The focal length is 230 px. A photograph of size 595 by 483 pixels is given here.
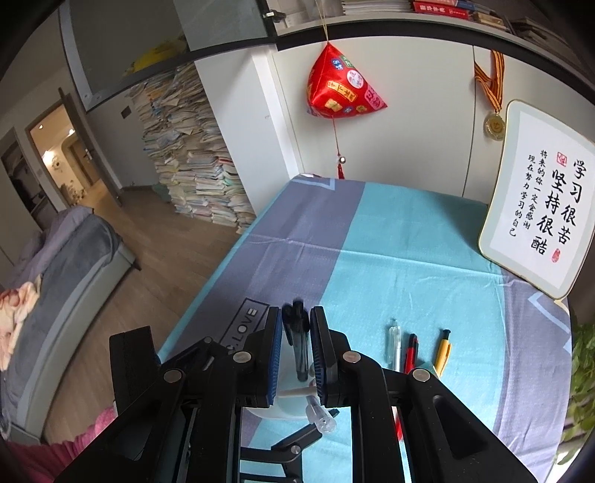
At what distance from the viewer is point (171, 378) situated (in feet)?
0.201

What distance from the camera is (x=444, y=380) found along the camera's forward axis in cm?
17.8

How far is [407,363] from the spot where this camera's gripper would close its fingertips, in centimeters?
15.5

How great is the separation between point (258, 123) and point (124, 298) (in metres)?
1.288

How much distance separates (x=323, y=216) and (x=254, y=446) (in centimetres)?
35.6

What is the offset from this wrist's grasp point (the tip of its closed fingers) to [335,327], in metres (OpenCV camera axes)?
(0.045, 0.050, 0.127)

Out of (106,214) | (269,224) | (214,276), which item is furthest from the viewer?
(106,214)

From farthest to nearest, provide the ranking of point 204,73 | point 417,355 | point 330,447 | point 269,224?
1. point 204,73
2. point 269,224
3. point 417,355
4. point 330,447

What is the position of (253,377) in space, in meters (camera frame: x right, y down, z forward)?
(-0.015, 0.043, 0.070)

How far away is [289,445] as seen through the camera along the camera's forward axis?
121mm

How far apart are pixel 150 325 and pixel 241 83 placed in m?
1.125

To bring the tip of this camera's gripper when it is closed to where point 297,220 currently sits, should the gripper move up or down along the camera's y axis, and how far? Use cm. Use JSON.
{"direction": "up", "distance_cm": 9.5}

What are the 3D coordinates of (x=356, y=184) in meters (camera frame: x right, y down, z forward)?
(0.123, -0.140, 0.437)

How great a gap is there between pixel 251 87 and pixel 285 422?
0.727 metres

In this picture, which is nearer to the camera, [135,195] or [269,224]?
[269,224]

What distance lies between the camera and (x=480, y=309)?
0.700ft

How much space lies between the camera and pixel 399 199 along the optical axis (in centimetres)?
37.9

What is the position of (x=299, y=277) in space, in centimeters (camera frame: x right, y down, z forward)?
(0.5, 3.3, 31.7)

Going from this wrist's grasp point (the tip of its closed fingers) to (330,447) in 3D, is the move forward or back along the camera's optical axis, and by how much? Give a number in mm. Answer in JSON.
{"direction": "forward", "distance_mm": 34}

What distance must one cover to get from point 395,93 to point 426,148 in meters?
0.163

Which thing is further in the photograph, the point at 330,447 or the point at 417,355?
the point at 417,355

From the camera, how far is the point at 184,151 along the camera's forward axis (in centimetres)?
103.7

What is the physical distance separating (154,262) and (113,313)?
17.63 inches

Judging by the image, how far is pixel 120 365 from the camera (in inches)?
3.05

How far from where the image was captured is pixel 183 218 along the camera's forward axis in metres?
1.551

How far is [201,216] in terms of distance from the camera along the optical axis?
1.428 m
